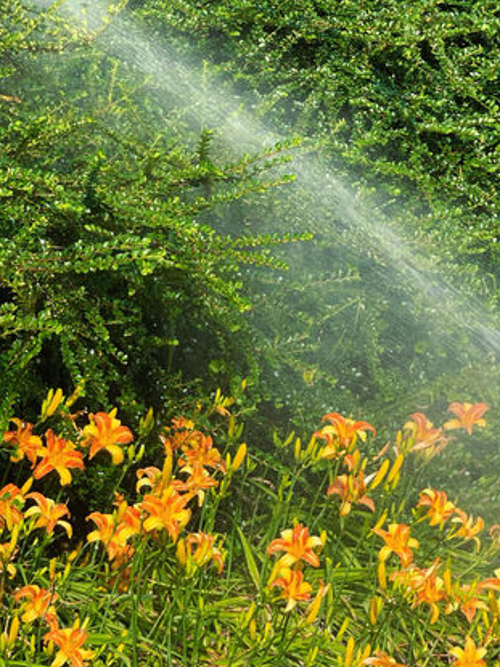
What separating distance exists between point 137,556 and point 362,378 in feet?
3.25

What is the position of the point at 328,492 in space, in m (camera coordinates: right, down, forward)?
(0.19, 0.39, 3.16)

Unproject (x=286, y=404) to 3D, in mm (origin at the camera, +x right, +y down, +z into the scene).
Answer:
(99, 187, 3437)

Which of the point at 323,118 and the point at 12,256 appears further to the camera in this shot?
the point at 323,118

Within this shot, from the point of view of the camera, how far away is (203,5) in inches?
178

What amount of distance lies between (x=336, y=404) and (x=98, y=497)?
717mm

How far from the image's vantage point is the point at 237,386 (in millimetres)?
3280

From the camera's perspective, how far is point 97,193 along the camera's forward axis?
3199mm

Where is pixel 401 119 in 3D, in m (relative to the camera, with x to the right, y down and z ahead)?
(0.51, -0.72, 4.28)

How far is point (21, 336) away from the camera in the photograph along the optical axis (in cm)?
312

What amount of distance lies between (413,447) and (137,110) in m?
1.38

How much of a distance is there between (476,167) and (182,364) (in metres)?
1.20

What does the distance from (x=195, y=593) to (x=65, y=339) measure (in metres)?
0.67

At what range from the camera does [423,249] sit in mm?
3768

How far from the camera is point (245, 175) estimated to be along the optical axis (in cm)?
331

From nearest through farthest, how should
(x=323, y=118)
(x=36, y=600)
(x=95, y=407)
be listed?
(x=36, y=600), (x=95, y=407), (x=323, y=118)

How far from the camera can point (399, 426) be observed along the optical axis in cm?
358

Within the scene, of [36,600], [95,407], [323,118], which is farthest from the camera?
[323,118]

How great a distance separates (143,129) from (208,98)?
1.28 feet

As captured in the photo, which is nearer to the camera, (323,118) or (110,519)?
(110,519)

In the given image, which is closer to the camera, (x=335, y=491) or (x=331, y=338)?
(x=335, y=491)

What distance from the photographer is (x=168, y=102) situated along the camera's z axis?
4.06 metres

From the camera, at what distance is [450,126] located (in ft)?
13.2
